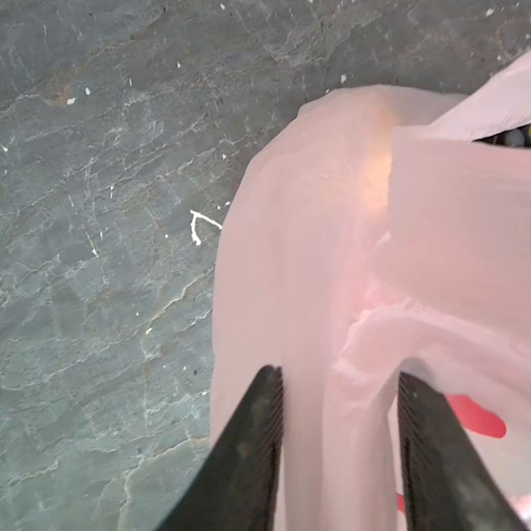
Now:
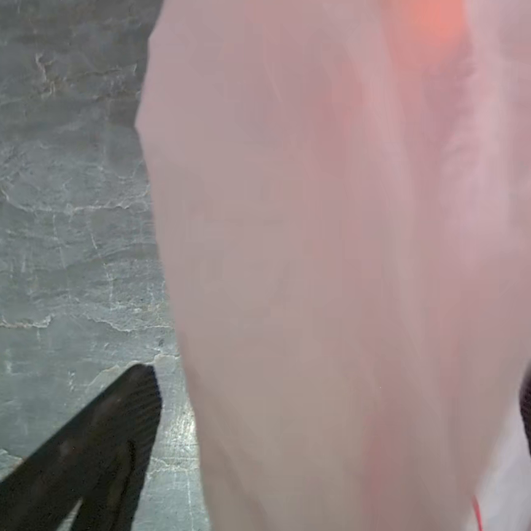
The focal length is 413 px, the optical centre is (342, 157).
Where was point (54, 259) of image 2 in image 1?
[47, 418]
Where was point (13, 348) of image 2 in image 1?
[40, 491]
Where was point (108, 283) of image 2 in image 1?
[89, 420]
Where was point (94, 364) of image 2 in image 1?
[98, 483]
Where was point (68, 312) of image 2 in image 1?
[68, 451]
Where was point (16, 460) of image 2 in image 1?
out of view
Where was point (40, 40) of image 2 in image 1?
out of view
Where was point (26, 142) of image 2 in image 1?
[2, 342]
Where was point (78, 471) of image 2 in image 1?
on the gripper
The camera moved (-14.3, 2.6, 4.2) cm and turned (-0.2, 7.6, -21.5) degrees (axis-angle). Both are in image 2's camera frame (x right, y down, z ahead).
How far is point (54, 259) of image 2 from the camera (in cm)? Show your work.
Same point in image 1: (47, 418)
Lens distortion: small, but non-square pixels can throw off triangulation
Depth by eye ≈ 22.0 cm
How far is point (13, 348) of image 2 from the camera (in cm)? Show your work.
Same point in image 1: (40, 491)
Lens distortion: small, but non-square pixels can throw off triangulation
Depth by eye ≈ 21.2 cm
